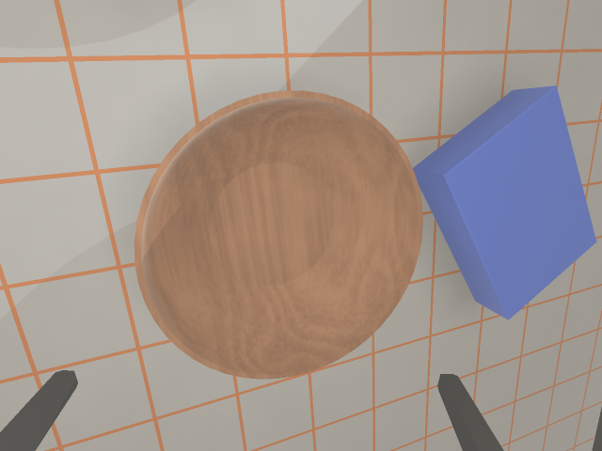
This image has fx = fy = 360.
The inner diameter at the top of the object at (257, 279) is 5.1 in.
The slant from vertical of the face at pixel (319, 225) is 90 degrees.
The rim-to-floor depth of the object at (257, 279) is 1.5 in.
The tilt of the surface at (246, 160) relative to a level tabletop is 37 degrees.
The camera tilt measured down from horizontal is 65 degrees.
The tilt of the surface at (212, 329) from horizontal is 55 degrees.
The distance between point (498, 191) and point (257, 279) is 5.9 in.
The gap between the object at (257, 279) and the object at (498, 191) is 1.2 in.
